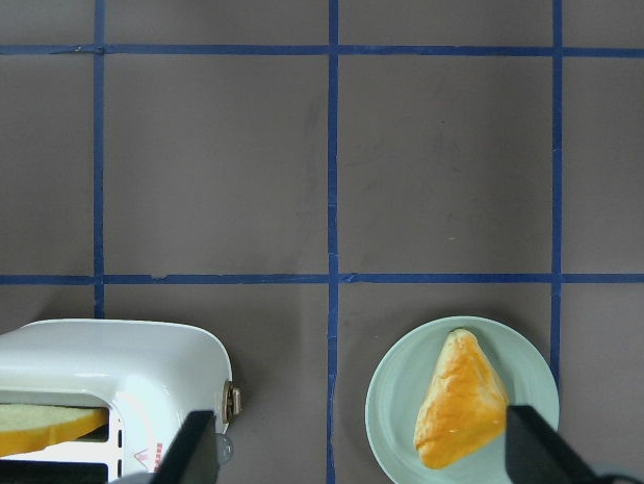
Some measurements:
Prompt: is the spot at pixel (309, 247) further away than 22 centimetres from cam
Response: yes

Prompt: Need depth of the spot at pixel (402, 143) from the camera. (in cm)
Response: 50.8 centimetres

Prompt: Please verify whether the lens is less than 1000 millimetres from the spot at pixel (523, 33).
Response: yes

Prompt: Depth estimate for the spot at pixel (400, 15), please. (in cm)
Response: 50.4 centimetres

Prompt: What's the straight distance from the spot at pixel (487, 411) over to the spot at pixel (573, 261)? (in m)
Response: 0.186 metres

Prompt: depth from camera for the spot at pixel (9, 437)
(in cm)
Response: 27.9 centimetres

